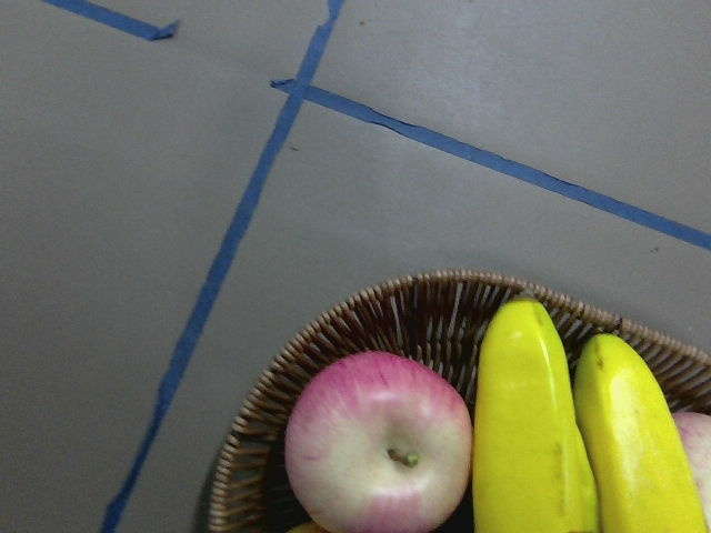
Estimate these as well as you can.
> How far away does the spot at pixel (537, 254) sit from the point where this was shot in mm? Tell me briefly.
That's 311 millimetres.
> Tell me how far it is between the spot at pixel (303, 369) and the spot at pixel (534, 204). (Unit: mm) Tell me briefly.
Estimated: 174 millimetres.
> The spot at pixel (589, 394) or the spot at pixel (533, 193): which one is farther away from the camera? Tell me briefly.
I think the spot at pixel (533, 193).
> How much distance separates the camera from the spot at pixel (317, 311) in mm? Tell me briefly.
Roughly 295 millimetres.
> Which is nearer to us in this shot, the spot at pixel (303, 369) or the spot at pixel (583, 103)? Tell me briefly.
The spot at pixel (303, 369) is nearer.
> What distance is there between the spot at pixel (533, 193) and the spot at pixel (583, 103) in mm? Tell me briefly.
I'd say 72 millimetres.
